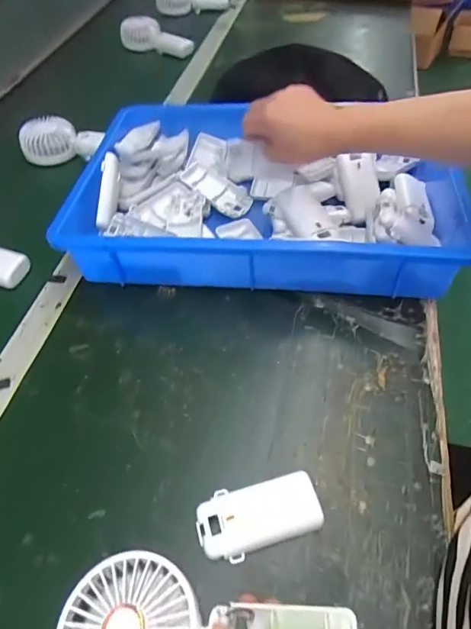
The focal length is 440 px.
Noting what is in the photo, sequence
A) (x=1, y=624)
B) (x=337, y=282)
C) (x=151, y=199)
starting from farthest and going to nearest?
1. (x=151, y=199)
2. (x=337, y=282)
3. (x=1, y=624)

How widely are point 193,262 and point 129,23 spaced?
932 millimetres

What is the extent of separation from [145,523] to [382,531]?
0.182 metres

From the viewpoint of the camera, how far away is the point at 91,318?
1.612 feet

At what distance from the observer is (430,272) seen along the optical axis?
0.422 m

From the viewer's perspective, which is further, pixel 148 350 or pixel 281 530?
pixel 148 350

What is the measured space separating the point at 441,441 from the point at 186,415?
0.729 ft

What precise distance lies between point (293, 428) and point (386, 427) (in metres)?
0.080

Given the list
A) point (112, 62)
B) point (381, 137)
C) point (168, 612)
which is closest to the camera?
point (168, 612)

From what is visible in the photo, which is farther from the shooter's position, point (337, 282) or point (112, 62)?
point (112, 62)

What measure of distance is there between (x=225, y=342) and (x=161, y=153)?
11.80 inches

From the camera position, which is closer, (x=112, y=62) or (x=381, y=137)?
(x=381, y=137)

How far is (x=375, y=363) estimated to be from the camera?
0.422 meters

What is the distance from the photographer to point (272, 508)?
33.4cm

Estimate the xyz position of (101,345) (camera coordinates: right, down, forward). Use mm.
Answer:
(-141, 32, 465)

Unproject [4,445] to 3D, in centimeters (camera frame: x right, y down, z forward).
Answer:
(-20.8, 11.8, 39.9)

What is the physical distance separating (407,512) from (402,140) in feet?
1.060

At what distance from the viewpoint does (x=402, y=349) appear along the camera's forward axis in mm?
431

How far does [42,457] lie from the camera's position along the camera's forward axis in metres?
0.389

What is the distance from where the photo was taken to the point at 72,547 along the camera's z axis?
34.3 cm

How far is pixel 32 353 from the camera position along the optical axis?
1.518ft

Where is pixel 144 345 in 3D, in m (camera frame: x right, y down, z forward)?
(-0.095, 0.032, 0.462)

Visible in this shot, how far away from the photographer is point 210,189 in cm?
59.8
